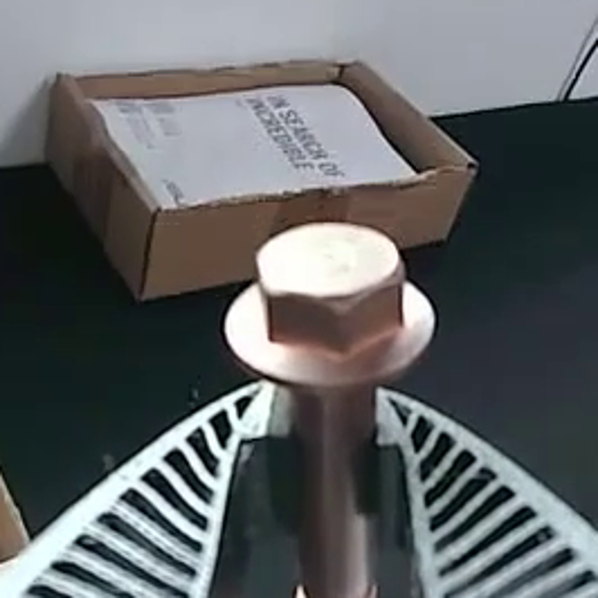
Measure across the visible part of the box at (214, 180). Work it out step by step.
Real size ~ 21.0 cm
Endpoints: (67, 188), (476, 167)
Apparent size = sqrt((476 - 67)**2 + (188 - 167)**2) = 410 px
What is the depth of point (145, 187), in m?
0.449
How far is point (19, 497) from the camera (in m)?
0.378
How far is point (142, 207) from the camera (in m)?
0.442
